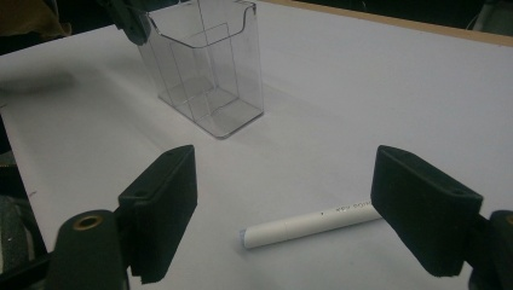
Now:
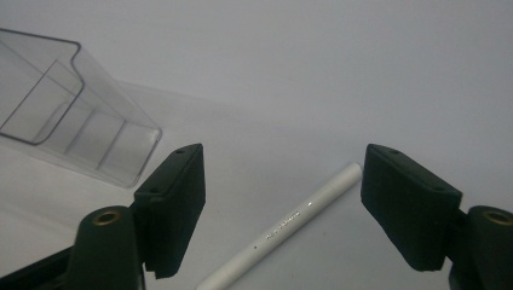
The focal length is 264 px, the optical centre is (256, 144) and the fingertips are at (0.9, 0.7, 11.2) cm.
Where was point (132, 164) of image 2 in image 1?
[228, 125]
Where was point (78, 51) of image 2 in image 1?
[250, 7]
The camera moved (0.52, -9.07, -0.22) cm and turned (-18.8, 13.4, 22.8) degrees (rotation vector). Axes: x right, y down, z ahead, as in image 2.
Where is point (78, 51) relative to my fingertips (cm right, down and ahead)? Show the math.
Same point in image 1: (250, 7)
Lens distortion: small
With the camera's turn undone = (250, 7) rotated by (18.8, -13.4, -22.8) degrees = (82, -111)
Shift in y = -111 − 51 = -162 px
Pixels from centre = -111 − 144 = -255 px
Depth = (focal length × move down − pixels from centre × move ahead) / shift = (264 × (-9.07) − (-255) × (-0.22)) / (-162) = (-2394.48 − 56.1) / (-162) = -2450.58 / (-162) = 15.1 cm
Right of the camera = (x − centre x) × depth / focal length = (78 − 256) × 15.1 / 264 = -10.2 cm
Down from the camera = (y − centre y) × depth / focal length = (51 − 144) × 15.1 / 264 = -5.3 cm
Offset = (right, down, depth) − fingertips = (-10.2, -5.3, 15.1) − (0.9, 0.7, 11.2) = (-11.1, -6.0, 3.9) cm
Is that point where the fingertips would close? no
